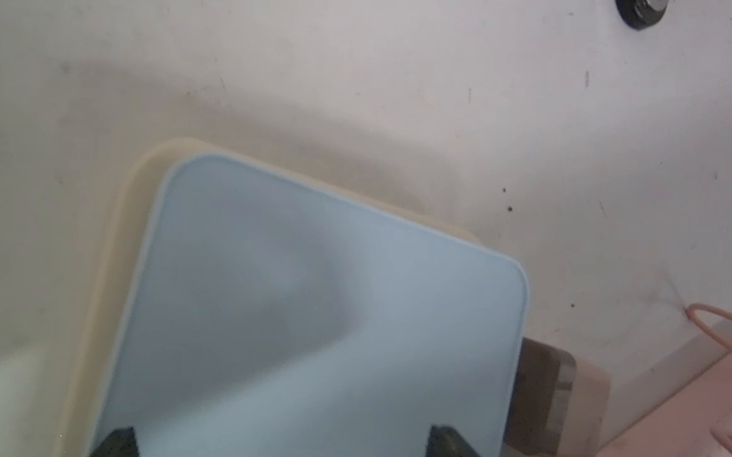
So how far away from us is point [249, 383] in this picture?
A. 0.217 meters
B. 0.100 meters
B
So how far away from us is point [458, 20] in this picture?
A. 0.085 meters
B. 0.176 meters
B
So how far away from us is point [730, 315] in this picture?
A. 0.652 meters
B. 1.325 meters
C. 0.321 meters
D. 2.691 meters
C
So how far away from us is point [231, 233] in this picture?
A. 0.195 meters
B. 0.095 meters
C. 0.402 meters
B
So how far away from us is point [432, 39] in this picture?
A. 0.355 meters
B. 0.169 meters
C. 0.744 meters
B
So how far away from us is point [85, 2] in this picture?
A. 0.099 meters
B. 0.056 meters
A
